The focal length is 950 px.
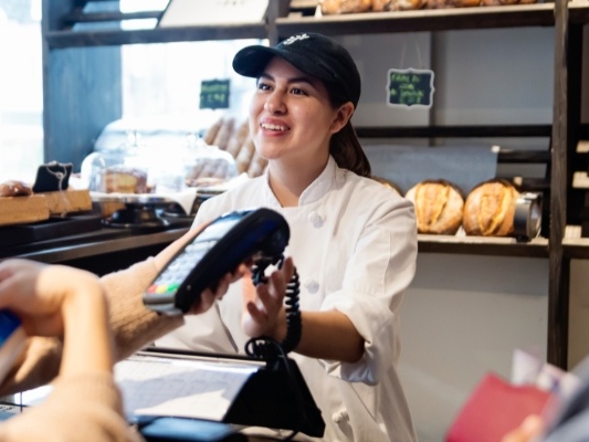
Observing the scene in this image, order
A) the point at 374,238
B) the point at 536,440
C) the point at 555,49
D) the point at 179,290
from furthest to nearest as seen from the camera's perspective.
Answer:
the point at 555,49 > the point at 374,238 > the point at 179,290 > the point at 536,440

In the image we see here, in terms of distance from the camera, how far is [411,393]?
3.63 meters

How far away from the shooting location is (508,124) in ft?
11.4

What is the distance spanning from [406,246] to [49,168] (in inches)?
53.9

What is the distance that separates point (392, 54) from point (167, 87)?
1035 mm

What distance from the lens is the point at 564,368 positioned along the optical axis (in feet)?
10.5

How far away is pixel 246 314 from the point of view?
1.61 metres

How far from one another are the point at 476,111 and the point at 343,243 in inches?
65.2

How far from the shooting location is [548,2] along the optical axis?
3.03m

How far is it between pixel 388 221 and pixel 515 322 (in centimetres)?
168

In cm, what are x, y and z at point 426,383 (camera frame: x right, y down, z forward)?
(49, 61, 361)

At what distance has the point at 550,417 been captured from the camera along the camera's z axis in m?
0.58

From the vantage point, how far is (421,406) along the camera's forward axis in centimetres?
361

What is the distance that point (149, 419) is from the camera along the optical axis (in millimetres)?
1121

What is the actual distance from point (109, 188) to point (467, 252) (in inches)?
48.1

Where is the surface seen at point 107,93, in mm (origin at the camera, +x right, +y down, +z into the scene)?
(-817, -559, 4110)

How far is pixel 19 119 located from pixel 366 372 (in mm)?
2506

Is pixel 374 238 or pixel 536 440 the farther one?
pixel 374 238

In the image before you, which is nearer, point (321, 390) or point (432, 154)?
point (321, 390)

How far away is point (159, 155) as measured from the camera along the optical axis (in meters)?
3.55

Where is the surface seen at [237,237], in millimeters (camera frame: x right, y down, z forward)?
(-67, 19, 1101)

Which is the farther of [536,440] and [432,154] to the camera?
[432,154]

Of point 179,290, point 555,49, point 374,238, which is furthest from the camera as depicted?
point 555,49
